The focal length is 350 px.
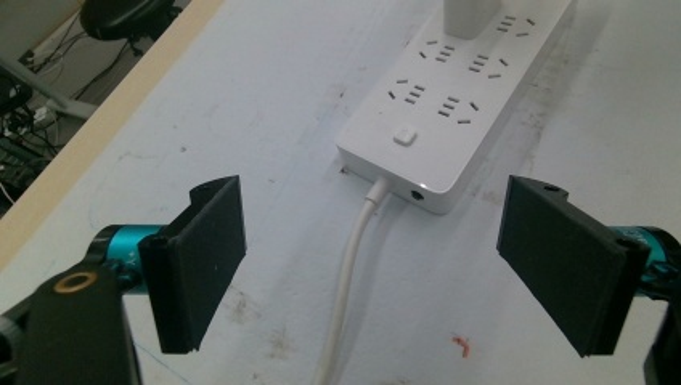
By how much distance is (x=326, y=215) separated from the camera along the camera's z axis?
246 millimetres

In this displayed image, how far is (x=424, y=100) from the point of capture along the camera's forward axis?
0.234 metres

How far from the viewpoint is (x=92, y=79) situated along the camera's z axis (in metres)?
1.546

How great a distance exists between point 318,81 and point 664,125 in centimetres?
24.8

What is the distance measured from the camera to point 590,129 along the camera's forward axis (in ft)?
0.748

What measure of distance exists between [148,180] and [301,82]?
0.526 ft

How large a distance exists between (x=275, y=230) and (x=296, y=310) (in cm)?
5.9

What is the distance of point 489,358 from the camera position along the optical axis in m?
0.183

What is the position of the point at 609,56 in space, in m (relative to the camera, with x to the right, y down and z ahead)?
(0.194, -0.098, 0.250)

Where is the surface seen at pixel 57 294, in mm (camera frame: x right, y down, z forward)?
(-51, 18, 62)

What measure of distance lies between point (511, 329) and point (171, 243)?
0.183 metres

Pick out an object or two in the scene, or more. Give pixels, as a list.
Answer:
- white cord (346,281)

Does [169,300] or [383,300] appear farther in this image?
[383,300]

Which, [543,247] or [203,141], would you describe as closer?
[543,247]

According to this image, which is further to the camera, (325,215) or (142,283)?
(325,215)

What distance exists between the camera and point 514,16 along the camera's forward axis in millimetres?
250

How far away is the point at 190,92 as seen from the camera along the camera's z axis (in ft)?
1.138

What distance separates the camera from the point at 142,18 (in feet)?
3.152
